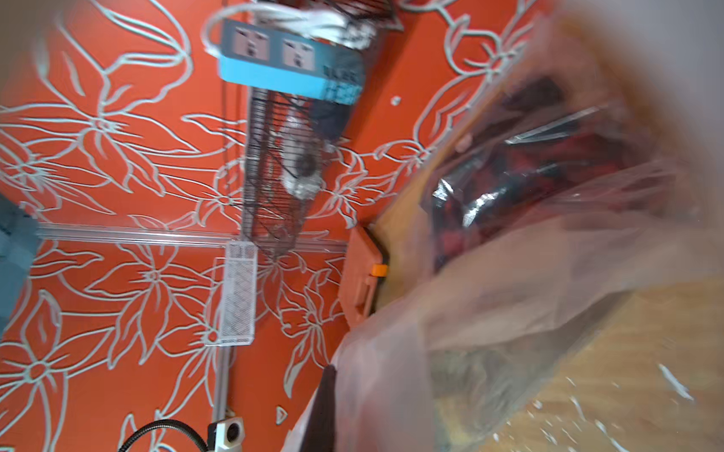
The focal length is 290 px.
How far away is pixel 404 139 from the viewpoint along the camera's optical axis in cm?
64.6

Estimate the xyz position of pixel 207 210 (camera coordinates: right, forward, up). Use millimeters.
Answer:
(-438, 775, 42)

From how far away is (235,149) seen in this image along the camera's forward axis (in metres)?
0.594

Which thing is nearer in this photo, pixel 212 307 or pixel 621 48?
pixel 621 48

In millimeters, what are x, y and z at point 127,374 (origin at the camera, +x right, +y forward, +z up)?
(-603, 698, -356)

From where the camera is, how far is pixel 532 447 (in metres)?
0.410

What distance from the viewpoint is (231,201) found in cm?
75.6

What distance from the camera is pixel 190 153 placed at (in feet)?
1.925

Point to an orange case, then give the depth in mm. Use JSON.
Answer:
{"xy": [361, 273], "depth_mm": 842}

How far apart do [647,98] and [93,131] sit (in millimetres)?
828

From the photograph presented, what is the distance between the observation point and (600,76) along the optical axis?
35.8 cm

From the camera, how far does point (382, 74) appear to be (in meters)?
0.505

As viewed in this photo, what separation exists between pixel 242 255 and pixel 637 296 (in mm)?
861

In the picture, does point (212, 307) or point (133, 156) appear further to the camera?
point (212, 307)

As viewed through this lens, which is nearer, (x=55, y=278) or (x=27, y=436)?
(x=27, y=436)

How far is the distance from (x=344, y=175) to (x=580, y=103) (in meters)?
0.482

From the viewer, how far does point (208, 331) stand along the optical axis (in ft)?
2.636

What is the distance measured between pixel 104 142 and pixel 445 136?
2.322 feet
